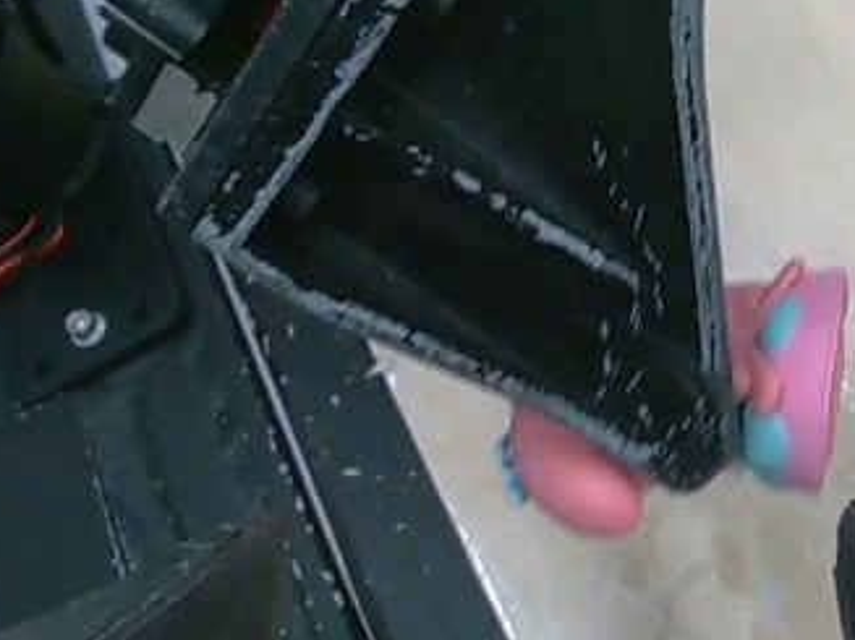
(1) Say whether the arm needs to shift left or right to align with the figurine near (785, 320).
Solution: right
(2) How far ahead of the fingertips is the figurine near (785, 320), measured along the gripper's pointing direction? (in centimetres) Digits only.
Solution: 2.7
